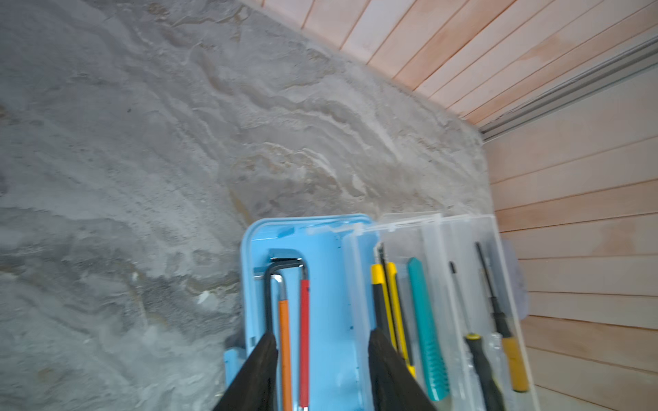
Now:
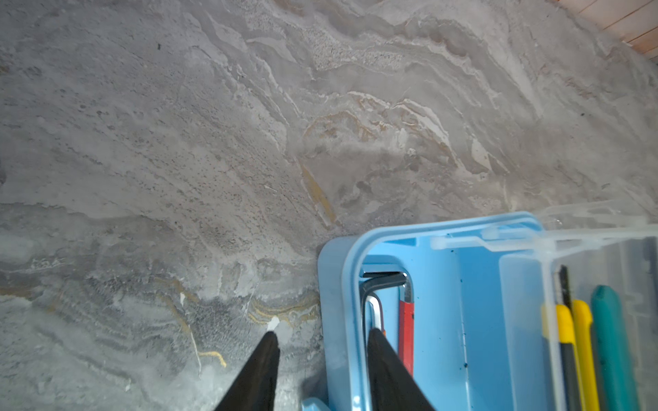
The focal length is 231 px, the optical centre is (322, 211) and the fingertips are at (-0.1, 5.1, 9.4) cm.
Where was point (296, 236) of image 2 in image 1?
[223, 235]
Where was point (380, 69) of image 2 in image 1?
[286, 129]
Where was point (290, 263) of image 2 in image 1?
[218, 253]
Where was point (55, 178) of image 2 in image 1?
[45, 191]
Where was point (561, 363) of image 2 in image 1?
[373, 297]
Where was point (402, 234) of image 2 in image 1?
[279, 221]
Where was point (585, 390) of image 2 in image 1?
[392, 313]
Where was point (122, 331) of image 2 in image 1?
[86, 299]
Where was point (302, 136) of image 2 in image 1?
[229, 169]
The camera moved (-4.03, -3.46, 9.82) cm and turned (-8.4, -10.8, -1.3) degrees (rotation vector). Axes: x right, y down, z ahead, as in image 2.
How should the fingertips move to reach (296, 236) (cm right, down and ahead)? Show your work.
In image 1: (223, 235)
Lens distortion: small
With the camera's turn undone = (223, 235) rotated by (8.4, 10.8, 1.3) degrees = (271, 199)
Parallax in y = 199 − 236 = -37 px
Pixels from centre = 199 − 211 = -12 px
Depth = (focal length × move down − pixels from centre × move ahead) ÷ parallax = (231 × (-3.46) − (-12) × 9.82) ÷ (-37) = (-799.26 − (-117.84)) ÷ (-37) = -681.42 ÷ (-37) = 18.4 cm
Right of the camera = (x − centre x) × depth ÷ focal length = (296 − 322) × 18.4 ÷ 231 = -2.1 cm
Down from the camera = (y − centre y) × depth ÷ focal length = (236 − 211) × 18.4 ÷ 231 = 2.0 cm
Offset = (right, down, depth) − fingertips = (-2.1, 2.0, 18.4) − (-0.1, 5.1, 9.4) = (-2.0, -3.1, 9.0) cm
If I closed now, would that point be between the fingertips? no
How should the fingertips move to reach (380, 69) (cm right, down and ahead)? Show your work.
In image 1: (286, 129)
Lens distortion: small
With the camera's turn undone = (286, 129) rotated by (8.4, 10.8, 1.3) degrees = (331, 89)
Parallax in x = 331 − 380 = -49 px
Pixels from centre = 331 − 322 = 9 px
Depth = (focal length × move right − pixels from centre × move ahead) ÷ parallax = (231 × (-4.03) − 9 × 9.82) ÷ (-49) = (-930.93 − 88.38) ÷ (-49) = -1019.31 ÷ (-49) = 20.8 cm
Right of the camera ≈ 5.3 cm
Down from the camera ≈ -12.0 cm
Offset = (right, down, depth) − fingertips = (5.3, -12.0, 20.8) − (-0.1, 5.1, 9.4) = (5.4, -17.1, 11.4) cm
If I closed now, would that point be between the fingertips? no
